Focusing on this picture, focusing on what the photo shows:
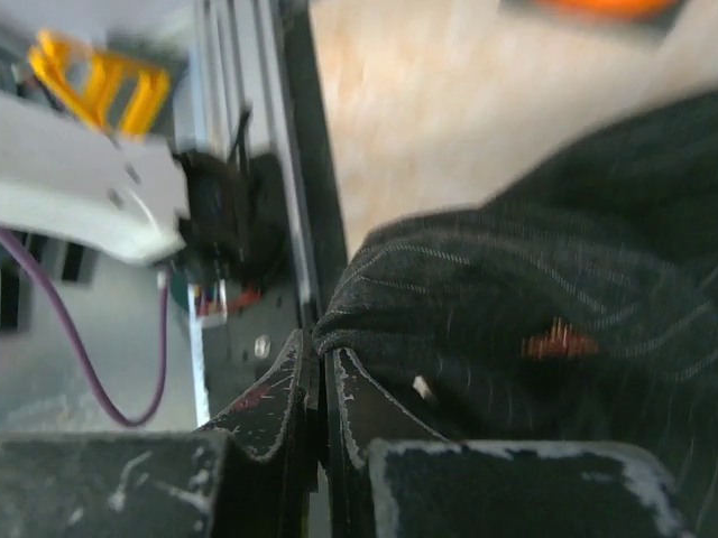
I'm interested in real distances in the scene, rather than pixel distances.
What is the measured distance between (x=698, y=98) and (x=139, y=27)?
1.823 feet

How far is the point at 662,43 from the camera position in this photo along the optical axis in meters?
0.357

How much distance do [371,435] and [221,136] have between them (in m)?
0.459

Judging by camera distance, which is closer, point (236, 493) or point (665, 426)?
point (236, 493)

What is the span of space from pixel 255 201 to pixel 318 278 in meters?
0.095

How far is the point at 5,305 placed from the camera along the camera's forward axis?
20.66 inches

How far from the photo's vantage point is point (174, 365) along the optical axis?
1.486 feet

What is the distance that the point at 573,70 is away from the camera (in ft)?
1.230

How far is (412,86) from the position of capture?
42.1 centimetres

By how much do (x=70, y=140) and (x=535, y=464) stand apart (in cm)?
27.5

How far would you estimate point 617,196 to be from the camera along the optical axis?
32.0 centimetres

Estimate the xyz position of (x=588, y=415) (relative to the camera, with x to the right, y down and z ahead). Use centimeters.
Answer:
(13.9, 8.9, 29.9)

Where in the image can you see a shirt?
(622, 224)

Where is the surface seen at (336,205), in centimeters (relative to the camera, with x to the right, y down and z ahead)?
(-2.1, -5.6, 42.9)

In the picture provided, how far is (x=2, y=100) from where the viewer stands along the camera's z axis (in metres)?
0.216

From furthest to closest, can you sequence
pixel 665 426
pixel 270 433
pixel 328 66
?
pixel 328 66 > pixel 665 426 > pixel 270 433

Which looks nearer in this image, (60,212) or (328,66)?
(60,212)

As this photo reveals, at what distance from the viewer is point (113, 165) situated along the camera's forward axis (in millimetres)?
261
